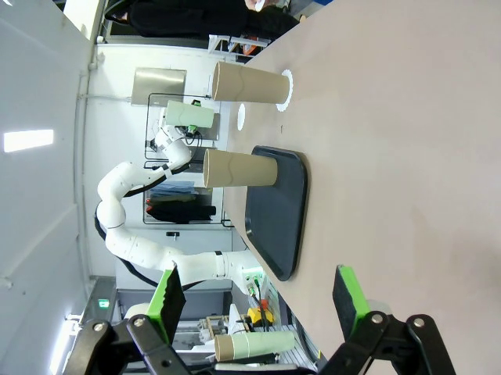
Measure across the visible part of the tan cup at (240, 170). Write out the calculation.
Real size ~ 7.1 cm
Edge pixels: (240, 153), (240, 186)
Size in pixels = 186 - 153 = 33 px
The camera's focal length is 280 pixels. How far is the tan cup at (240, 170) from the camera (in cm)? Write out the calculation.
Depth = focal length * real size / size in pixels = 280 * 7.1 / 33 = 60.2 cm
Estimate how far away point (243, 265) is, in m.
1.074
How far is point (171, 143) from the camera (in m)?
1.097
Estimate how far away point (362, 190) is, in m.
0.354
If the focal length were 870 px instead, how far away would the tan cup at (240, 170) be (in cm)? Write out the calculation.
Depth = focal length * real size / size in pixels = 870 * 7.1 / 33 = 187.2 cm
